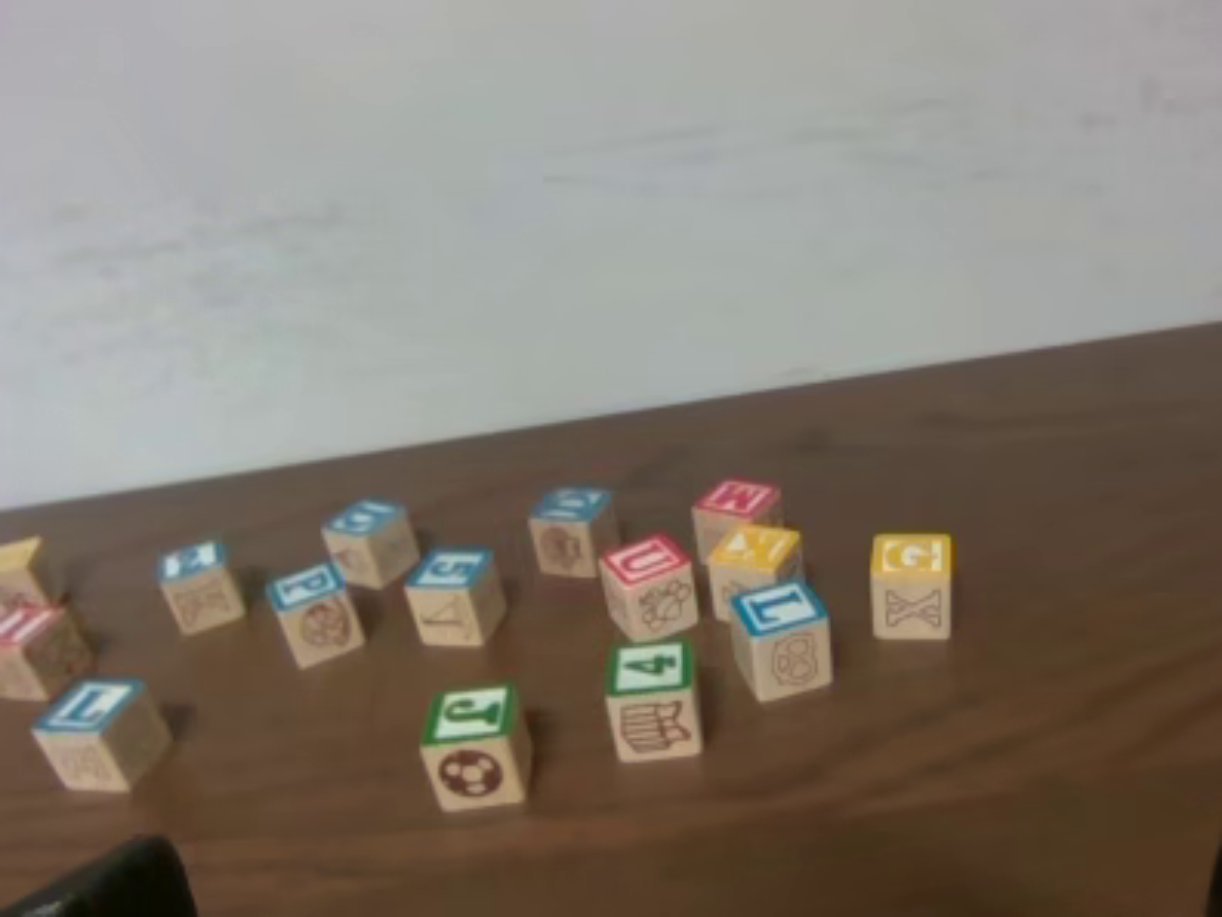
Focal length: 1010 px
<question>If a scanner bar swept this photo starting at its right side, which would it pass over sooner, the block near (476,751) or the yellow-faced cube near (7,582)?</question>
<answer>The block</answer>
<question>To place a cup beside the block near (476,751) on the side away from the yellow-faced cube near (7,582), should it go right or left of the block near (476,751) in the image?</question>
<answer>Right</answer>
